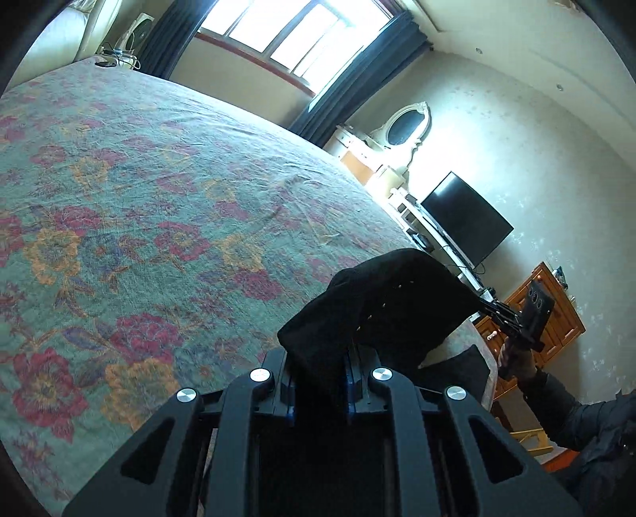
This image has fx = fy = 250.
depth gap the surface at x=361, y=66 vs the surface at x=393, y=241:
133.3 cm.
depth gap the surface at x=374, y=201 vs the surface at x=372, y=421:
134.4 cm.
depth gap the surface at x=265, y=96 vs the surface at x=268, y=179:
180.9 cm.
the surface at x=393, y=241 to the surface at x=372, y=421 dist:
95.5 cm.
the surface at x=167, y=103 depth value:
56.9 cm.
measured distance the surface at x=265, y=96 to the surface at x=268, y=179:
265.7 cm.
